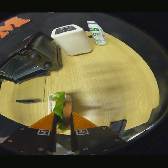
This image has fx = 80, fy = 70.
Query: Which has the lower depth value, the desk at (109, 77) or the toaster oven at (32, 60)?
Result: the toaster oven
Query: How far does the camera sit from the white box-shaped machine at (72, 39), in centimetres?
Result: 22.5 cm
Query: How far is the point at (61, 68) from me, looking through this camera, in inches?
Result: 12.3 in
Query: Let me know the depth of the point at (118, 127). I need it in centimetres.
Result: 19.4 cm
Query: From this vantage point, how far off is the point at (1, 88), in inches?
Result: 15.9 in
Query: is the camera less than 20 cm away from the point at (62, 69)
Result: no
